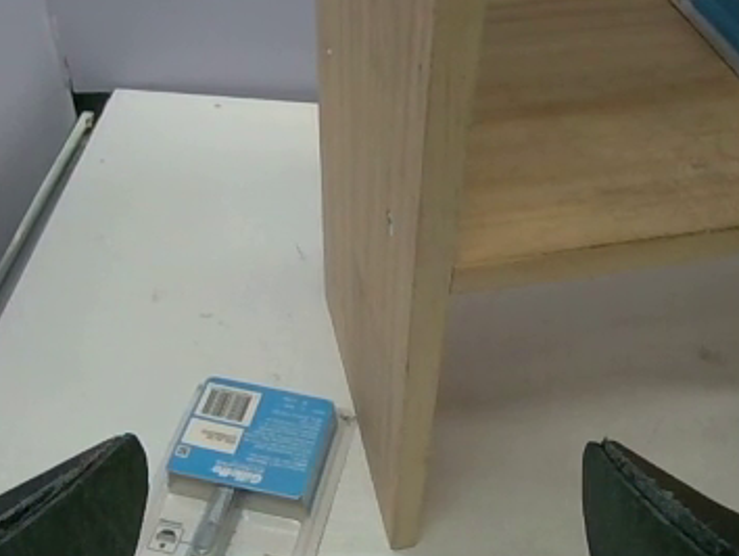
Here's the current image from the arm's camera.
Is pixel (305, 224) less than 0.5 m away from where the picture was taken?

no

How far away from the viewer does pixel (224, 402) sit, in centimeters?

49.4 cm

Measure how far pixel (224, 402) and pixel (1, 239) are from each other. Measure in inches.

10.4 in

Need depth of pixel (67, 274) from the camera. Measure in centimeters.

58.5 cm

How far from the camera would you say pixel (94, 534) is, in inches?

4.8 in

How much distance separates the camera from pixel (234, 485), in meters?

0.453 m

